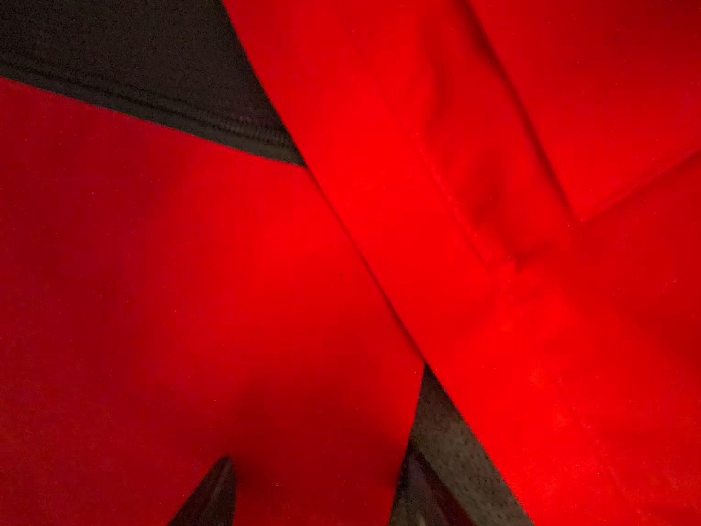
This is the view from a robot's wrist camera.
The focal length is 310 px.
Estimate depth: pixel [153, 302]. 9.2 cm
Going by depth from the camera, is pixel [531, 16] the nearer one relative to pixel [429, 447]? yes
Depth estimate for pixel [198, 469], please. 9.2 cm
